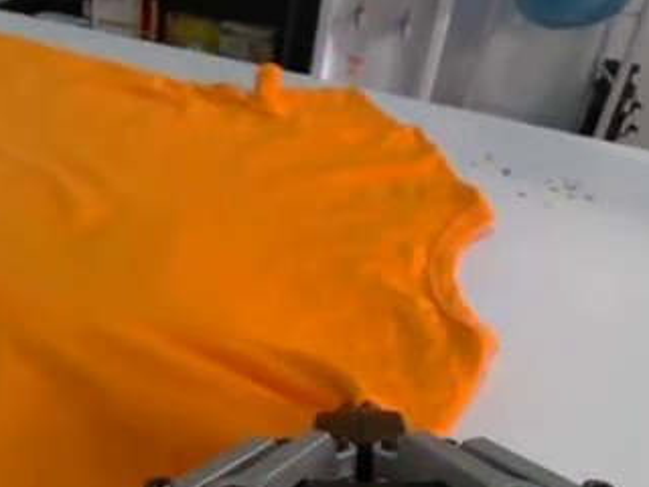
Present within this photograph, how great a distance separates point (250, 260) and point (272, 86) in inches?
10.92

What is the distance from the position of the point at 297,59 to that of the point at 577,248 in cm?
141.1

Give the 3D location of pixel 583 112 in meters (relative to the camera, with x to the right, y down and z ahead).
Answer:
(0.756, -0.381, 1.945)

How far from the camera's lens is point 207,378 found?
292mm

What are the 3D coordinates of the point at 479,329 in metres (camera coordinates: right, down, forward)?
(0.082, 0.046, 0.350)

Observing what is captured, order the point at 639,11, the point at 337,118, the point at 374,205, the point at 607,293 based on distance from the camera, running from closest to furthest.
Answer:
the point at 607,293, the point at 374,205, the point at 337,118, the point at 639,11

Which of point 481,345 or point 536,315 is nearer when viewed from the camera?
point 481,345

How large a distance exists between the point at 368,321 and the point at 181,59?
0.45 meters

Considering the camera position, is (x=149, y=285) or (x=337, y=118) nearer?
(x=149, y=285)

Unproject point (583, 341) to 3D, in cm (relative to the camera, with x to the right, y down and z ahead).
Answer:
(14.6, 5.5, 37.2)

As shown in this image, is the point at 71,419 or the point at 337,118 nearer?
the point at 71,419

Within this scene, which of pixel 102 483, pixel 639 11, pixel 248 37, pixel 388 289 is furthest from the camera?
pixel 248 37

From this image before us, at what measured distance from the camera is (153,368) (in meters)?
0.29

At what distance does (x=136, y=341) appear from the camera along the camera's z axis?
0.30m

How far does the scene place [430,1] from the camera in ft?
5.02

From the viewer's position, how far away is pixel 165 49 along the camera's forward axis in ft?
2.33

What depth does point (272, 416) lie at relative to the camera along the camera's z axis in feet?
0.94

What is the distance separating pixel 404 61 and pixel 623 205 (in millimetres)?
1147

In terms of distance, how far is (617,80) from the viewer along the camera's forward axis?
1607mm

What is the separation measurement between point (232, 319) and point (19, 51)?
429mm

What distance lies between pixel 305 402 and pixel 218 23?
178.8cm

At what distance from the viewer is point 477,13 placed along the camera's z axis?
1.79 m

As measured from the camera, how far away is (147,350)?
0.30 m
